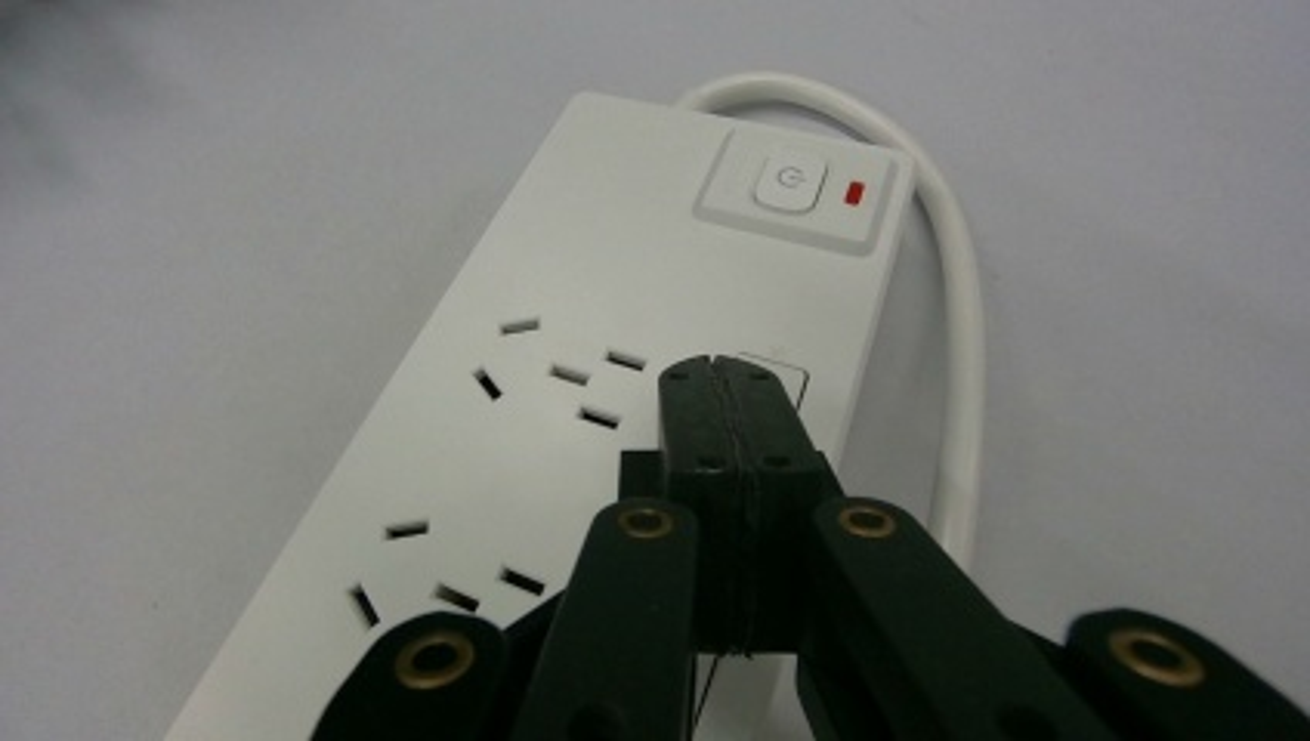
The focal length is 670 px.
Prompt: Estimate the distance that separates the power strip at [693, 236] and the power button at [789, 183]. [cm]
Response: 2.4 cm.

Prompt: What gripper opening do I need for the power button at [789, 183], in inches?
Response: 0.5 in.

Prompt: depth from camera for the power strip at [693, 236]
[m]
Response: 0.142 m.

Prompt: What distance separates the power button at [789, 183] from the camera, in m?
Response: 0.143 m.

